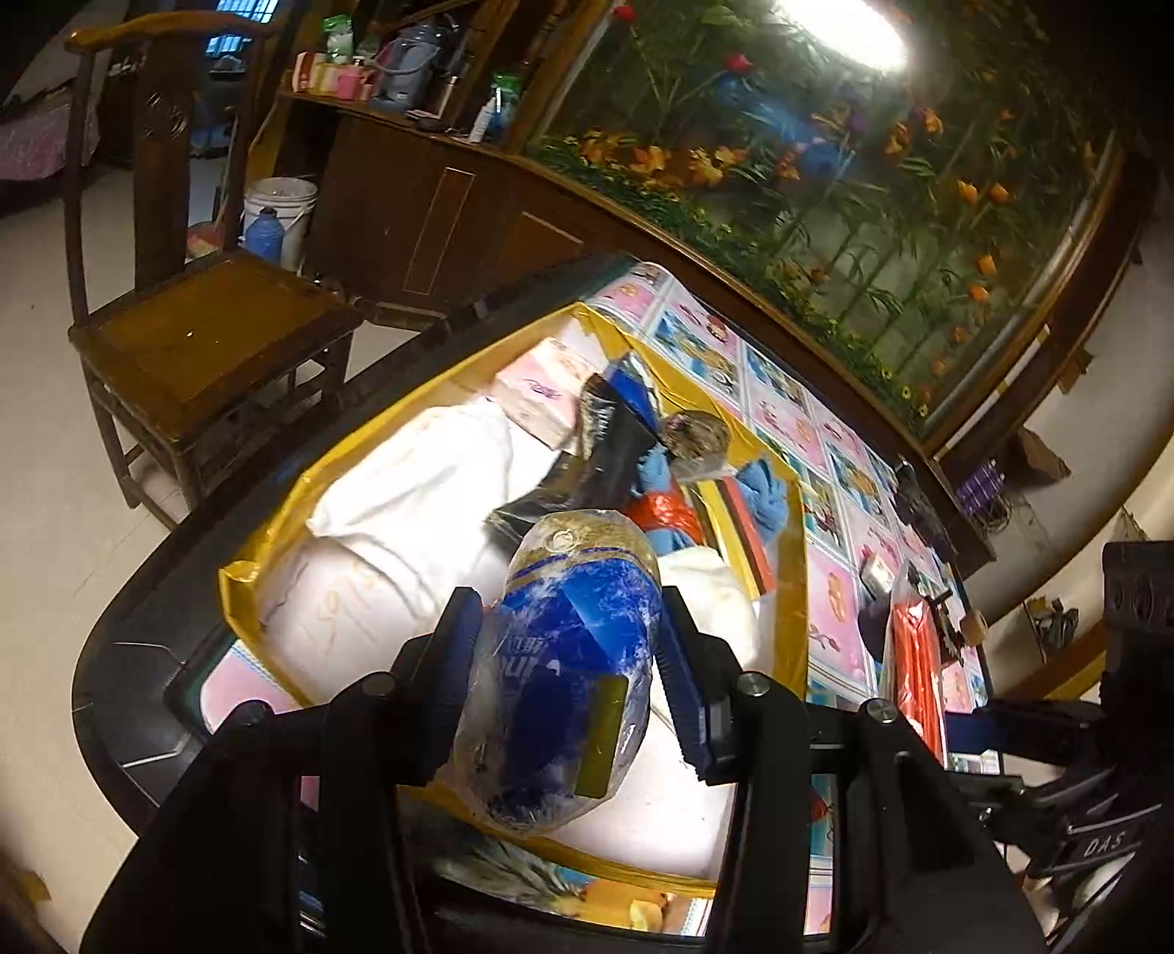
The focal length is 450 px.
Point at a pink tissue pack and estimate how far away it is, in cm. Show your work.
Pixel: (536, 392)
Opposite edges: (512, 363), (577, 410)
Span in pixels = sqrt((577 - 512)^2 + (410 - 363)^2) = 80 px
Physical span: about 4.8 cm
Distance from the camera = focal length * physical span / span in pixels = 450 * 4.8 / 80 = 27.0 cm
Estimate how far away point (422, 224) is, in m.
1.260
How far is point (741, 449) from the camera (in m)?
0.347
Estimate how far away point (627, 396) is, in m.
0.275
